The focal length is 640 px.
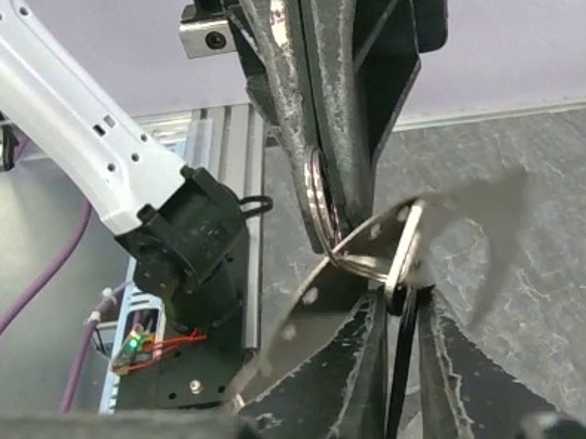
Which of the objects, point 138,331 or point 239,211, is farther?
point 138,331

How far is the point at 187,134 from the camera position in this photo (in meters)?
0.801

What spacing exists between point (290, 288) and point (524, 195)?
250 mm

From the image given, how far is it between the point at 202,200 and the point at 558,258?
32.8 centimetres

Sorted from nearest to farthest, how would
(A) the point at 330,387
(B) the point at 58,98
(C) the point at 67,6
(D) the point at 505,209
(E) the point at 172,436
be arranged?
(E) the point at 172,436, (A) the point at 330,387, (B) the point at 58,98, (D) the point at 505,209, (C) the point at 67,6

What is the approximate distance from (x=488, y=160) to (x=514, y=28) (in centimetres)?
18.3

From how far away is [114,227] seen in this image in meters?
0.497

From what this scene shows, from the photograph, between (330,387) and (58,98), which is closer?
(330,387)

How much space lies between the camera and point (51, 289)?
0.664 metres

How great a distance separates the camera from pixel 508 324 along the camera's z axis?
53.9 cm

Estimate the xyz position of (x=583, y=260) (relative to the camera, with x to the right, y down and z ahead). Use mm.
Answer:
(274, 39, 570)

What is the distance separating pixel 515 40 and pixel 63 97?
0.530 metres

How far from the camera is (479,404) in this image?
7.7 centimetres

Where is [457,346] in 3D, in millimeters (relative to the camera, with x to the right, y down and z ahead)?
(27, 21, 101)

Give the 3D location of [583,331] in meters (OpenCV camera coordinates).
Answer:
(0.250, 0.097, 0.518)

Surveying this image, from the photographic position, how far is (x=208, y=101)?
827mm

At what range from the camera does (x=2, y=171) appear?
80.3 centimetres

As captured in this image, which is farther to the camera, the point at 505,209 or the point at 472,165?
the point at 472,165

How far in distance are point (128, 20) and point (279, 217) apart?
0.281 metres

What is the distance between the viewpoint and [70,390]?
57.0cm

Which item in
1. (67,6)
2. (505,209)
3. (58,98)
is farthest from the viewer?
(67,6)

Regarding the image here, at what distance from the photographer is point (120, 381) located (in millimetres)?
569

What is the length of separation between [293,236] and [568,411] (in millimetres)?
313
